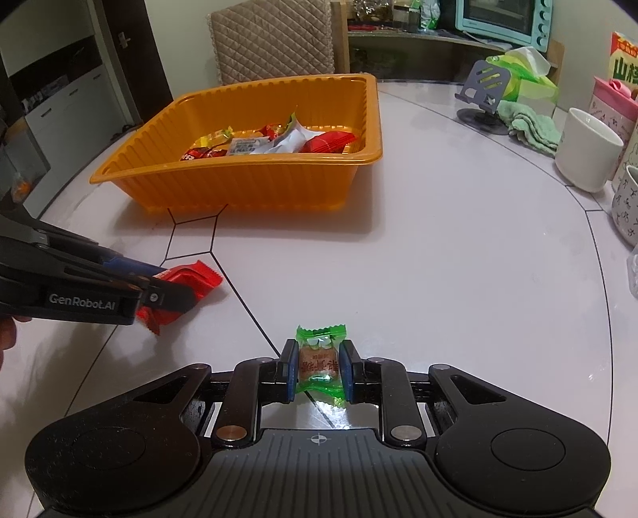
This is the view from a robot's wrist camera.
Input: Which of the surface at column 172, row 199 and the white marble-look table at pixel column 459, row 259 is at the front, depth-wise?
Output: That would be the white marble-look table at pixel column 459, row 259.
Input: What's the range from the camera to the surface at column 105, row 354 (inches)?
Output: Depth: 7.3 inches.
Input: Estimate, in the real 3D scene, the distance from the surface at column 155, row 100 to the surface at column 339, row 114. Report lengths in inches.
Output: Straight line: 119.9 inches.
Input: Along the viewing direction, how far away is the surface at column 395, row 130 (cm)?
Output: That's 33.8 centimetres.
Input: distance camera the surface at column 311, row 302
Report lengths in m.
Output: Looks like 0.201 metres.
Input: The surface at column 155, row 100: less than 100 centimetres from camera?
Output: nope
